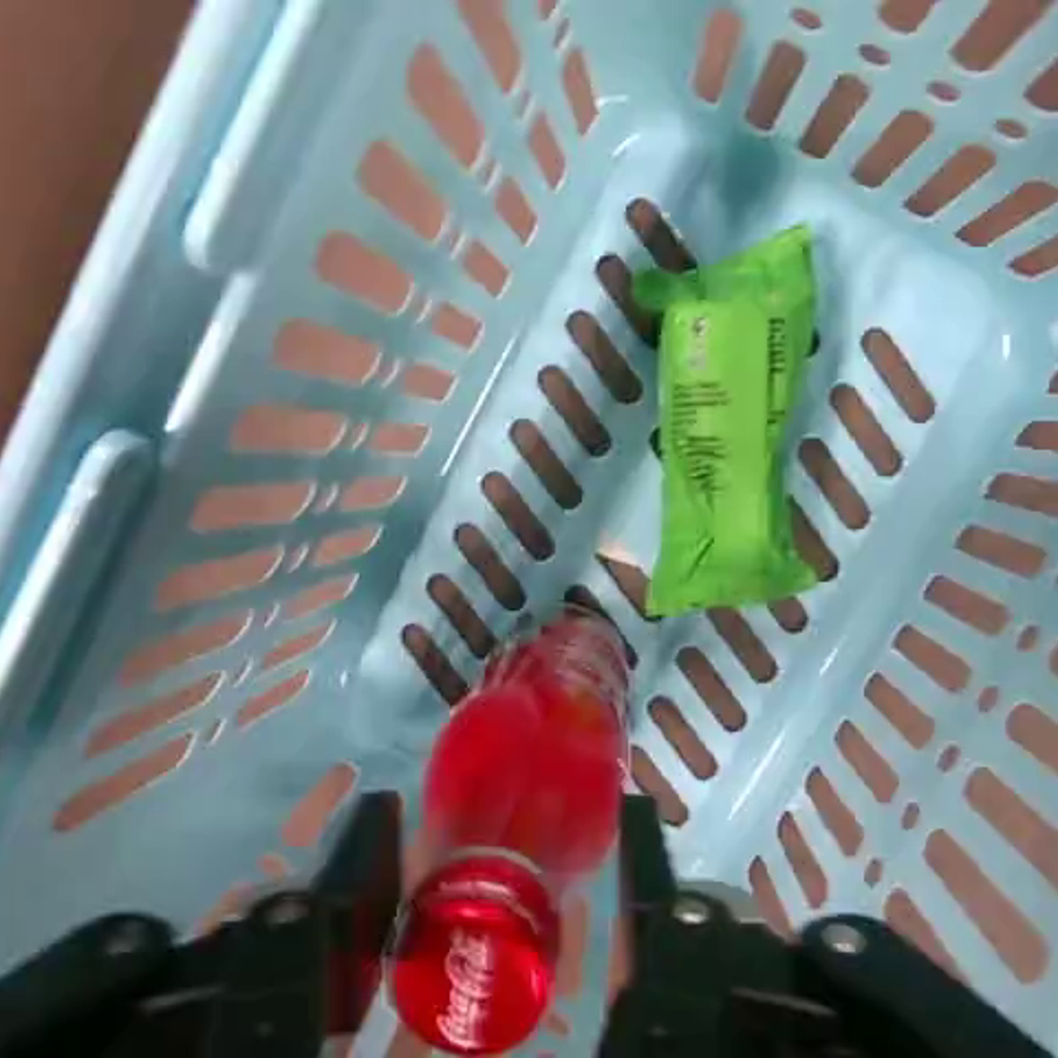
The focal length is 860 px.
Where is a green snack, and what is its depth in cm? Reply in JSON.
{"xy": [728, 452], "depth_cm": 26.4}
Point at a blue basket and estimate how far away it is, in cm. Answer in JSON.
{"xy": [84, 576], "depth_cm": 15.1}
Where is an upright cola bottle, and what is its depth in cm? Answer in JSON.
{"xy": [512, 781], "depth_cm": 16.6}
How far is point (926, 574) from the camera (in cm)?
29.0
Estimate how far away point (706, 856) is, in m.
0.324
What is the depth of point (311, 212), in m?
0.156
